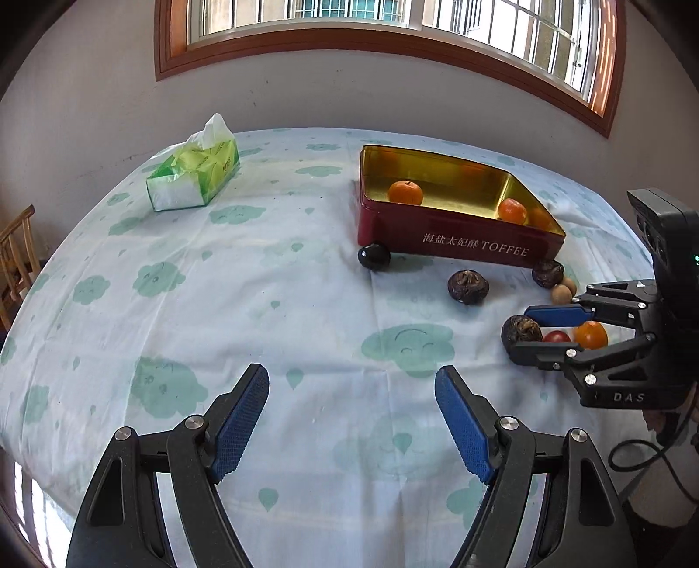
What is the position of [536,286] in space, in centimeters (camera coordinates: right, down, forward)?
(19.5, -1.0, 23.4)

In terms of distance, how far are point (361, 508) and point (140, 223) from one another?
1.288ft

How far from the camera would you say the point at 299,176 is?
0.355 metres

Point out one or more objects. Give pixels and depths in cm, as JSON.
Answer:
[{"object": "green tissue pack", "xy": [195, 178], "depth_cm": 26.8}]

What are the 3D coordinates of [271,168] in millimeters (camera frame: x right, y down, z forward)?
(-126, -201, 377)

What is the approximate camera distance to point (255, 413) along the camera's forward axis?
0.317ft

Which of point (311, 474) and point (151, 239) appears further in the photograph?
point (151, 239)

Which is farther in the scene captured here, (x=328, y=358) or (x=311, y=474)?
(x=328, y=358)

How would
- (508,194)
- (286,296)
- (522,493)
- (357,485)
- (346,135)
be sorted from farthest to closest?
(346,135)
(508,194)
(286,296)
(357,485)
(522,493)

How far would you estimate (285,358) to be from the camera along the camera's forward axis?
0.170 m

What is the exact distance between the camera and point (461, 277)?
208 mm

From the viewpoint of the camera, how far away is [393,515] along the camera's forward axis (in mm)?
108

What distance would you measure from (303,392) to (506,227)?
22.6cm

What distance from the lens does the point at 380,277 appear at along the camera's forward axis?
227 millimetres

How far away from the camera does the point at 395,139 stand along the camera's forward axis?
0.522 m

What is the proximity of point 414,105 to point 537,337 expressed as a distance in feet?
2.277

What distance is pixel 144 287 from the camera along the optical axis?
20.0 cm

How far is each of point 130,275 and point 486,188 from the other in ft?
1.613
